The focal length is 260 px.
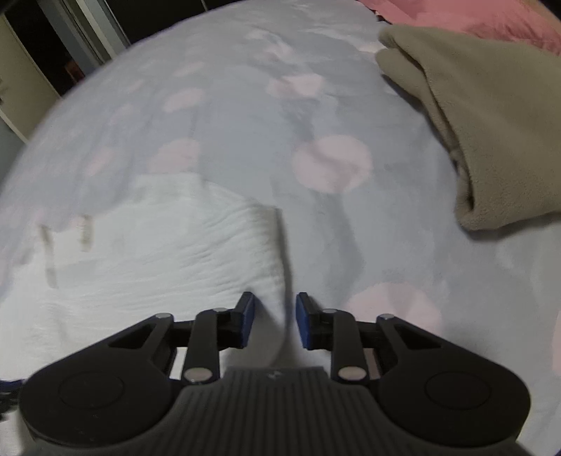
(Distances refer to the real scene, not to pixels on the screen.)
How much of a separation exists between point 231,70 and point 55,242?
14.74 inches

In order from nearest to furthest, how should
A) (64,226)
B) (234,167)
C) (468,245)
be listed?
1. (468,245)
2. (234,167)
3. (64,226)

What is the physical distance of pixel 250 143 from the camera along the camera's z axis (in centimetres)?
25.3

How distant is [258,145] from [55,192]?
39.8cm

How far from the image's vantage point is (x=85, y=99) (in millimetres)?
632

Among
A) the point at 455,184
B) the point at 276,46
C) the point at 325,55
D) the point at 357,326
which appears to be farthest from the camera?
the point at 276,46

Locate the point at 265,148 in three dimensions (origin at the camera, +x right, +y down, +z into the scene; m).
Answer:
(-0.012, -0.085, 0.244)

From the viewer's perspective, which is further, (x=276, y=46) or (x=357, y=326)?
(x=276, y=46)

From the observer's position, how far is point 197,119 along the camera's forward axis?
12.03 inches

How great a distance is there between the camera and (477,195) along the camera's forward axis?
0.132 metres

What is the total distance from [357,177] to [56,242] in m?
0.376

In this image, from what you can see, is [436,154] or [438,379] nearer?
[438,379]

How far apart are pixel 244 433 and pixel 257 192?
0.644ft

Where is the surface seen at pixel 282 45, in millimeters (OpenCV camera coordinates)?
(8, -336, 374)

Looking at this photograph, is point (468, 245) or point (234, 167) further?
point (234, 167)

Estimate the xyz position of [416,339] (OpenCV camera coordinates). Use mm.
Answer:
(45, 34, 73)

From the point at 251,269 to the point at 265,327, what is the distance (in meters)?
0.037

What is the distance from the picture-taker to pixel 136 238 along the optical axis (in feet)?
0.733

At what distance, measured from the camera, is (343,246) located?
17.8 cm

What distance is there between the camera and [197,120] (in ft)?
0.995

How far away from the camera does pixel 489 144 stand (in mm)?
128

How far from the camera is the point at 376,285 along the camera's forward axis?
6.27 inches

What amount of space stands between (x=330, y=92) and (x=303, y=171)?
0.130 meters
